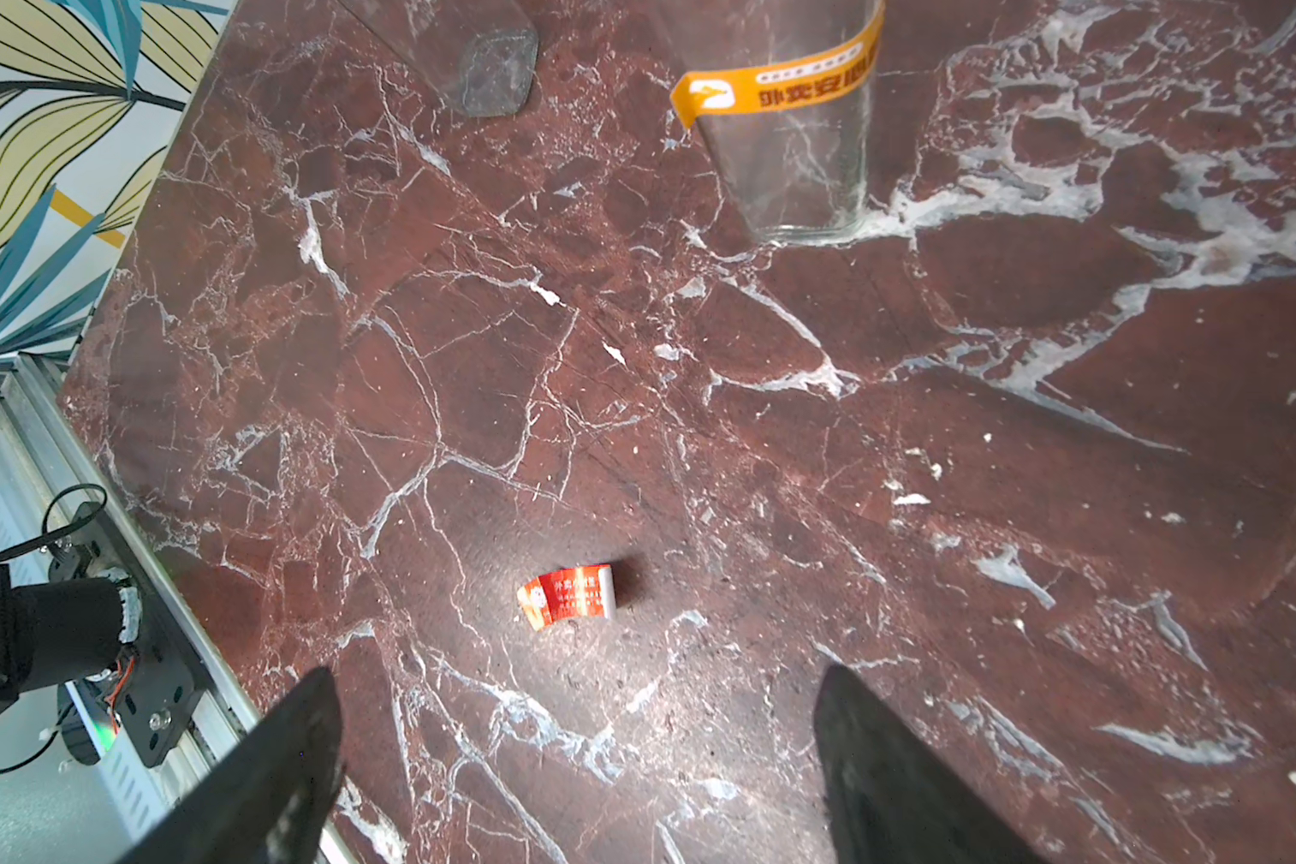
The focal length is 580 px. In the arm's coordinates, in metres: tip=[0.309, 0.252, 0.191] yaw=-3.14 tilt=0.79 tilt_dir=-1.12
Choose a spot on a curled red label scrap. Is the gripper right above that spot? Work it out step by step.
Curled red label scrap: pixel (568, 596)
Going straight down, the gripper lands at: (738, 584)
Gap right in the image ~ -0.083 m
Gap up in the image ~ -0.010 m
Image right, in the arm's axes = (cos(yaw), sin(yaw)) = (cos(-3.14), sin(-3.14)) = (-1.000, -0.002)
Image up, in the arm's axes = (-sin(yaw), cos(yaw)) = (0.002, -1.000)
Move = gap right * image right + gap up * image up = -0.083 * (-1.000, -0.002) + (-0.010) * (0.002, -1.000) = (0.083, 0.010) m
Goal = tip + move = (0.309, 0.252) + (0.083, 0.010) = (0.392, 0.262) m
Length of the move = sqrt(0.083**2 + 0.010**2) = 0.084 m
Lined up (within 0.02 m)? 0.084 >= 0.02, so no
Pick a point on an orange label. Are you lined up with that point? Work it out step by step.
Orange label: pixel (789, 80)
Going straight down, the gripper lands at: (738, 584)
Gap right in the image ~ 0.039 m
Gap up in the image ~ 0.135 m
Image right, in the arm's axes = (cos(yaw), sin(yaw)) = (cos(-3.14), sin(-3.14)) = (-1.000, -0.002)
Image up, in the arm's axes = (-sin(yaw), cos(yaw)) = (0.002, -1.000)
Move = gap right * image right + gap up * image up = 0.039 * (-1.000, -0.002) + 0.135 * (0.002, -1.000) = (-0.039, -0.135) m
Goal = tip + move = (0.309, 0.252) + (-0.039, -0.135) = (0.270, 0.117) m
Length of the move = sqrt((-0.039)**2 + (-0.135)**2) = 0.141 m
Lined up (within 0.02 m)? 0.141 >= 0.02, so no
